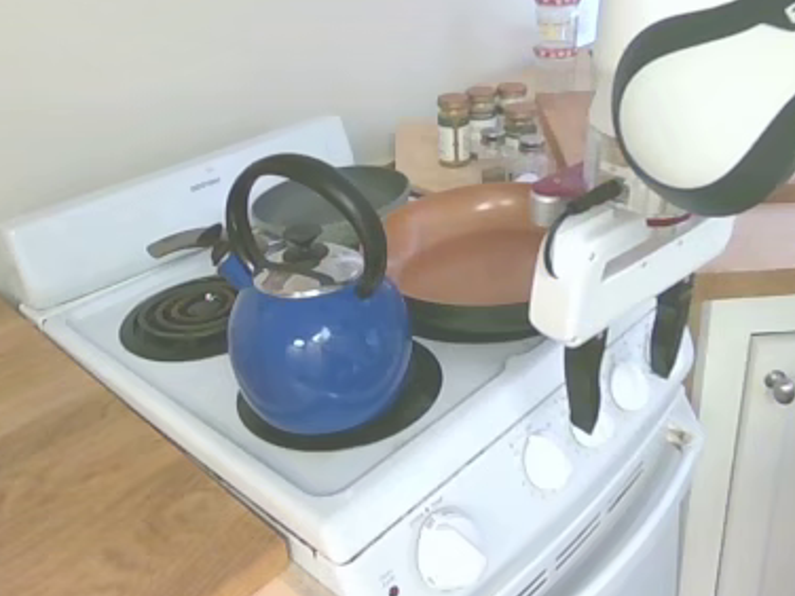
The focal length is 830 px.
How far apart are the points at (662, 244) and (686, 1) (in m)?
0.174
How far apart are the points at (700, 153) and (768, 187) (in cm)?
3.5
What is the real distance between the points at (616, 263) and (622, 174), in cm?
5.9
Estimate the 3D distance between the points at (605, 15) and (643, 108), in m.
0.129
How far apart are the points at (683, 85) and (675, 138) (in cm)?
2.5
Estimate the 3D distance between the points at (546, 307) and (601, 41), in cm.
17.1
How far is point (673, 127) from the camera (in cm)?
38.8
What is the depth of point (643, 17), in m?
0.485
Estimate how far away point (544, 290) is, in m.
0.528
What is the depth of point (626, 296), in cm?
55.5
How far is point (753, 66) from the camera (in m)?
0.362
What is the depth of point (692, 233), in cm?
59.0
